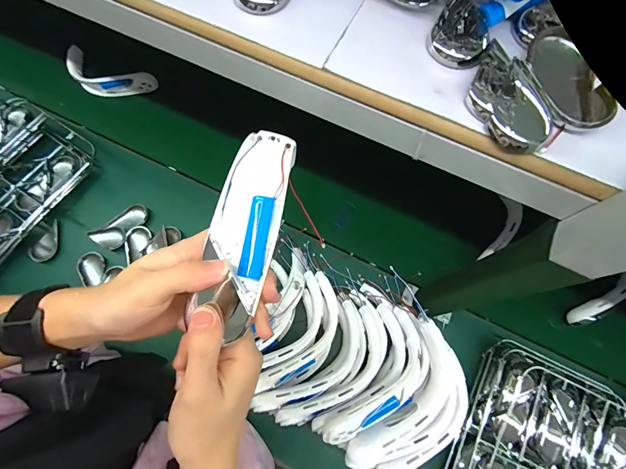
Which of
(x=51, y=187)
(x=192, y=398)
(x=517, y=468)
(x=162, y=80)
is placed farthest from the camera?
(x=162, y=80)

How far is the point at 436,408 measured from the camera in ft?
1.690

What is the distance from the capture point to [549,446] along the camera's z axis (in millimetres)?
565

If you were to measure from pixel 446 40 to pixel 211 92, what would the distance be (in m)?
0.676

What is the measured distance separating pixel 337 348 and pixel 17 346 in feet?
1.508

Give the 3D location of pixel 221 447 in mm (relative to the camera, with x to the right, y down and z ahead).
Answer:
(-66, 154, 246)

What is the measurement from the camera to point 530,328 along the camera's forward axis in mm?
730

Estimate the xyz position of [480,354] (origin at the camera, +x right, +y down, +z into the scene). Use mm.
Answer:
(316, 226, 644)

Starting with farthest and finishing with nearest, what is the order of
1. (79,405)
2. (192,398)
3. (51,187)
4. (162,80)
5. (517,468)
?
(162,80)
(51,187)
(517,468)
(79,405)
(192,398)

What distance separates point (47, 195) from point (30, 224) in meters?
0.067

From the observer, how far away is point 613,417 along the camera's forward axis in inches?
22.59

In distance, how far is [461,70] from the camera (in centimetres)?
29.2

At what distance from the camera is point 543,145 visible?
0.860 feet

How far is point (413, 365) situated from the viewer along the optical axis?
0.528 meters

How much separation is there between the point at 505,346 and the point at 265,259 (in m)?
0.547

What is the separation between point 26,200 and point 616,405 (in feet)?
3.837

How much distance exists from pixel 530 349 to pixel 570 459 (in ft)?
0.589

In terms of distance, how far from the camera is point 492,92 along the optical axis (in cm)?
27.8

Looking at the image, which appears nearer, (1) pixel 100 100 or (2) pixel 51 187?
(2) pixel 51 187

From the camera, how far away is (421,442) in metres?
0.525

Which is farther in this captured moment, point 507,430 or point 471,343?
point 471,343

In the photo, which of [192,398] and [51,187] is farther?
[51,187]

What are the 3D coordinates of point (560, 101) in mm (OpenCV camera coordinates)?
(204, -109, 282)
